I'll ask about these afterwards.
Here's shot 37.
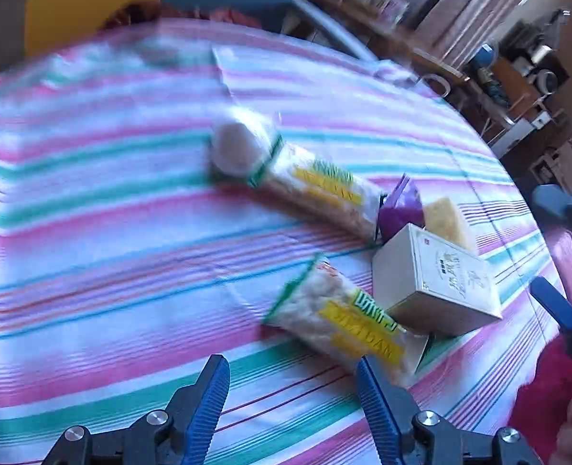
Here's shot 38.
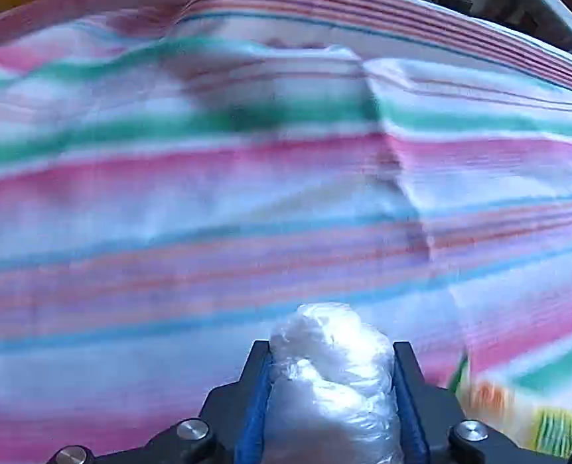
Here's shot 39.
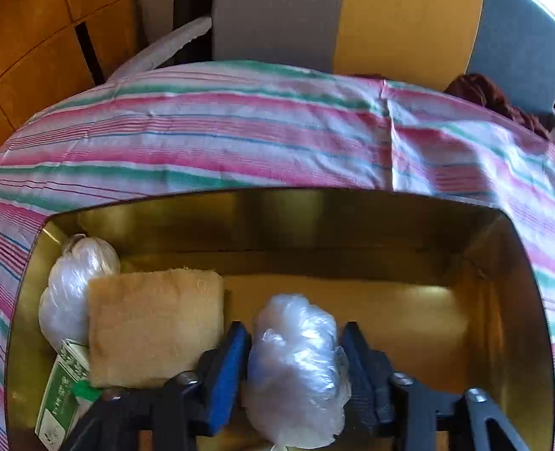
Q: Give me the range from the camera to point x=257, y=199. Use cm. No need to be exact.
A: 12 cm
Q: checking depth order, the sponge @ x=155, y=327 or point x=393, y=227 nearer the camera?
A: the sponge @ x=155, y=327
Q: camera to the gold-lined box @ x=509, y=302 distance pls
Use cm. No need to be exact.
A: 10 cm
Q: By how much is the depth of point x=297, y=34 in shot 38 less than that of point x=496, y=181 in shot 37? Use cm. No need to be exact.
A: 25 cm
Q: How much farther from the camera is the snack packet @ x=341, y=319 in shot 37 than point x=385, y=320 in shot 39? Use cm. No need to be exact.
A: 3 cm
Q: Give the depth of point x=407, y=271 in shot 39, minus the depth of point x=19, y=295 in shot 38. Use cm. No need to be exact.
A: 2 cm
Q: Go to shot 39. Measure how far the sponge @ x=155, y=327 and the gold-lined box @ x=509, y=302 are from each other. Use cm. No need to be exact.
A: 18 cm
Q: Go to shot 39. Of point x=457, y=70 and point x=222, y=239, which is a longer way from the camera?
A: point x=457, y=70
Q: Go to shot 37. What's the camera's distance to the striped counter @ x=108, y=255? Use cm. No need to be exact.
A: 15 cm
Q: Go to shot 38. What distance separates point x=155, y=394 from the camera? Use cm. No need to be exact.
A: 11 cm
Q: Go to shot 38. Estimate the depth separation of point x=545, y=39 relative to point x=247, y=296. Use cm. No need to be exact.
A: 26 cm
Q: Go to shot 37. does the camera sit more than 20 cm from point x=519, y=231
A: yes
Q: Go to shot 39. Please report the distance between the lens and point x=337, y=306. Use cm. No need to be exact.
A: 13 cm
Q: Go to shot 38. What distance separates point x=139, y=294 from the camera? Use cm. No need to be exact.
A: 13 cm
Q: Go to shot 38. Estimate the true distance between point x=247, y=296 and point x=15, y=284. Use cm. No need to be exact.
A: 8 cm
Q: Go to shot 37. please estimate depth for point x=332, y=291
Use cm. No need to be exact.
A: 17 cm
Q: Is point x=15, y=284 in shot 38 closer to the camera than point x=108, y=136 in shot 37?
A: yes
